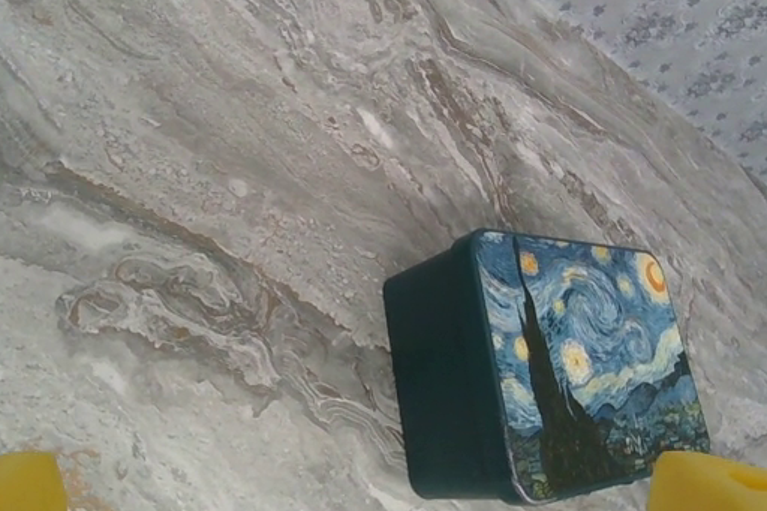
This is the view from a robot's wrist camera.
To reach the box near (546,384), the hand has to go right.
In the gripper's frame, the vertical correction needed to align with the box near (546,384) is 0.100 metres down.
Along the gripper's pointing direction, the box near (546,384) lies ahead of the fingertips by 0.160 metres.
